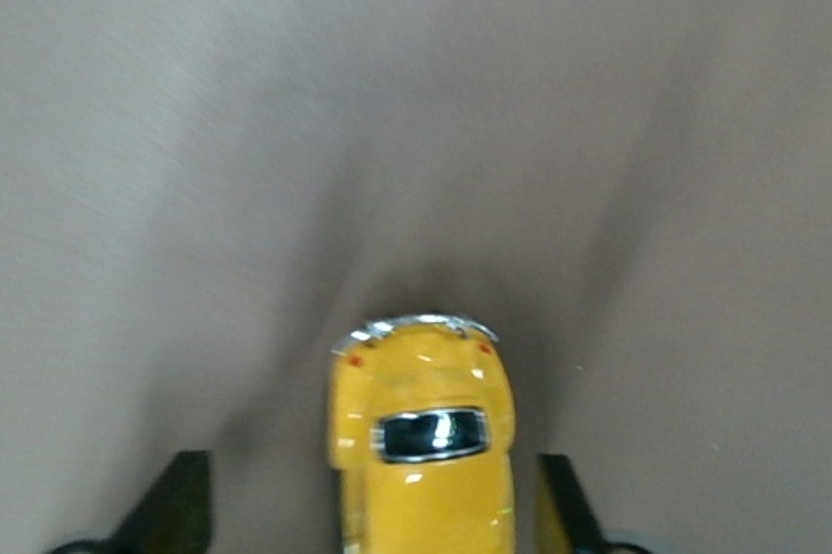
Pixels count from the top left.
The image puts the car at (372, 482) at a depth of 148 mm.
